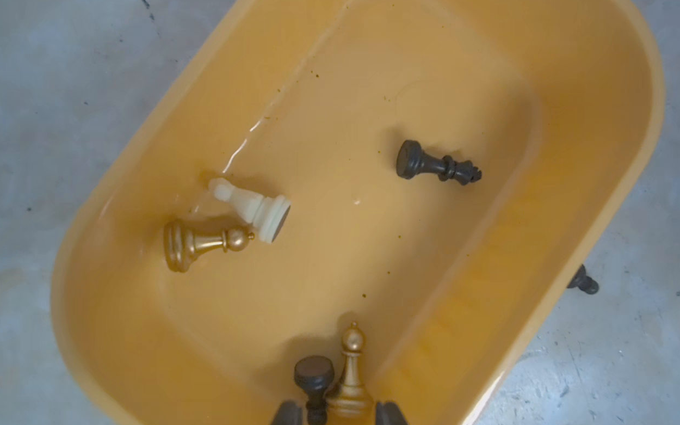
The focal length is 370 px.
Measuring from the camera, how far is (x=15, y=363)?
0.185 m

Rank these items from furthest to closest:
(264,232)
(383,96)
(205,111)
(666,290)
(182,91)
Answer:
(666,290) → (383,96) → (264,232) → (205,111) → (182,91)

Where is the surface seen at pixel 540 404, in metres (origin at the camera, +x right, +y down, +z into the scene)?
(0.113, 0.101, 0.215)

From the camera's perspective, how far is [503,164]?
0.682 feet

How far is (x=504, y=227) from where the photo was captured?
0.643 ft

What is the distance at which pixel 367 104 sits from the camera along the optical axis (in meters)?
0.200

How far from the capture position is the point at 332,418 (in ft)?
0.637

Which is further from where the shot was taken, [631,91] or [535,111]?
[535,111]

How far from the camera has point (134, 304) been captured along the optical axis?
17.2 centimetres

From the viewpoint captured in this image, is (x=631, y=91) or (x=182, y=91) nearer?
(x=182, y=91)

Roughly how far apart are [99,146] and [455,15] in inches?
8.02

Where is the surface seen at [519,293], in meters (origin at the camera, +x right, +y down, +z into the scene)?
(0.075, 0.031, 0.158)

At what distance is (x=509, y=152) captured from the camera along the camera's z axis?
0.684 feet

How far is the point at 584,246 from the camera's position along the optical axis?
0.148 m

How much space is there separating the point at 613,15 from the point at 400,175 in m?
0.106

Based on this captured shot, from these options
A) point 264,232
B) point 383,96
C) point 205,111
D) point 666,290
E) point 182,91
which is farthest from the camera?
point 666,290

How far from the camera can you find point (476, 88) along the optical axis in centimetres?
20.7

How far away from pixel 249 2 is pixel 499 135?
14.8 centimetres

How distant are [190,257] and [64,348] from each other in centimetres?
6.2

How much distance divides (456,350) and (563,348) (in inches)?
3.51

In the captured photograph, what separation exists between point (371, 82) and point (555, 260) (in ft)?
0.392

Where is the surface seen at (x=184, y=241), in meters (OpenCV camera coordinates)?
(-0.076, 0.013, 0.176)

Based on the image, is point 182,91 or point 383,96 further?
point 383,96
